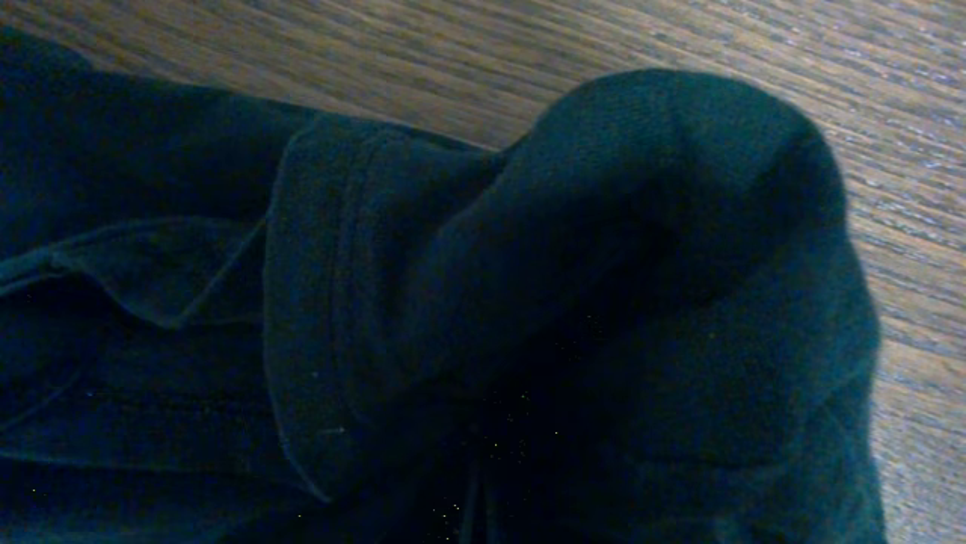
### distance left right from fingers to the garment at (326, 296) (cm)?
That's 2.8 centimetres left.

### What's the remaining forward stroke to the garment at (326, 296) (cm)?
0.9 centimetres ahead.

### Figure out if the end effector must move up or down in its own image frame to point at the garment at (326, 296).
Up, in the camera frame.

